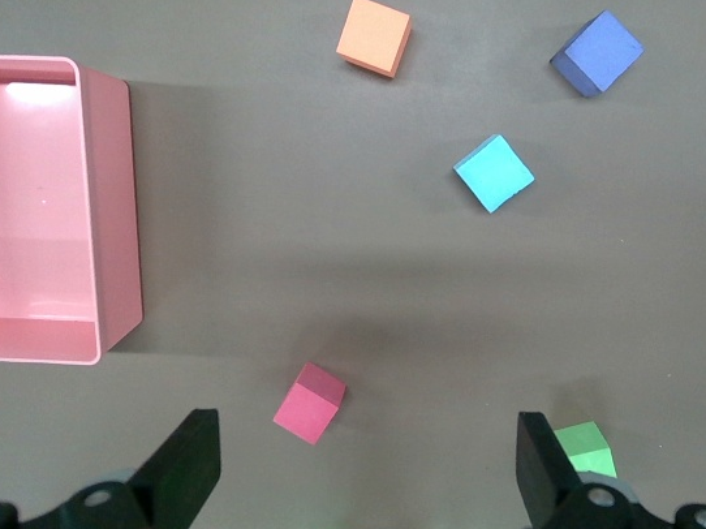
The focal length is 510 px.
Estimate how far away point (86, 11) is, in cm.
57.4
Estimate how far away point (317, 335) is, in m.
0.636
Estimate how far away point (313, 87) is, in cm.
58.2
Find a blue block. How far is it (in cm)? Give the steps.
Location: (602, 50)
Edges: (576, 34), (619, 76)
Apparent size = sqrt((619 - 576)^2 + (76 - 34)^2) = 60 px
Physical size ≈ 6.1 cm
Depth = focal length * physical size / apparent size = 510 * 6.1 / 60 = 51.9 cm
